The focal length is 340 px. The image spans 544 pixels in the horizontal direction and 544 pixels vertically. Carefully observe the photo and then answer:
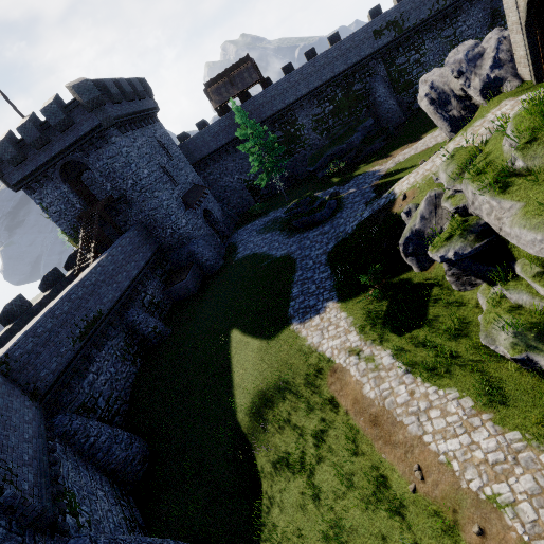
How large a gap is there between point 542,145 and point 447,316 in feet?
21.0

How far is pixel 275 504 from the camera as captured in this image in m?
12.8

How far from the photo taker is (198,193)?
3377 centimetres

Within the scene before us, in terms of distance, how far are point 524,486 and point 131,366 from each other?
21.2 metres

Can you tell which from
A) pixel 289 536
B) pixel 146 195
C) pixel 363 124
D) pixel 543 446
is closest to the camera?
pixel 543 446

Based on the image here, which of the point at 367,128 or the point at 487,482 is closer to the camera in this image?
the point at 487,482

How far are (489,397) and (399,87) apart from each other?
118ft

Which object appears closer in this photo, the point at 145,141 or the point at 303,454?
the point at 303,454

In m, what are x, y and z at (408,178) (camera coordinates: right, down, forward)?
(7.50, -5.18, 17.97)

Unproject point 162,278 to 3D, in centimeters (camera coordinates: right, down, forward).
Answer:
(-929, 51, 2971)

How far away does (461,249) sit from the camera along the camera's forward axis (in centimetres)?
1113

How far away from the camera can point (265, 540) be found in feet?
39.8

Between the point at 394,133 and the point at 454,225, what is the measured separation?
26.0 metres

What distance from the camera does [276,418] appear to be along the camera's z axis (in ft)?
48.9

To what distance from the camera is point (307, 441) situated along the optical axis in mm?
13157

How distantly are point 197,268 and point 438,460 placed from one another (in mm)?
24962

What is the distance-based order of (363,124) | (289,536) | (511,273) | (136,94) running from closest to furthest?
(511,273) → (289,536) → (136,94) → (363,124)

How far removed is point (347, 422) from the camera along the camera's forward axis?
12.4 metres

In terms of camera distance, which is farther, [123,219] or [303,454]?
[123,219]

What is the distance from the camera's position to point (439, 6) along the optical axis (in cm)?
3114

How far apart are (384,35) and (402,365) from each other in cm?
3500

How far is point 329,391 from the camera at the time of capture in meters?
13.8

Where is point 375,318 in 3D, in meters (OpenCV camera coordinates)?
(4.44, 1.94, 14.33)
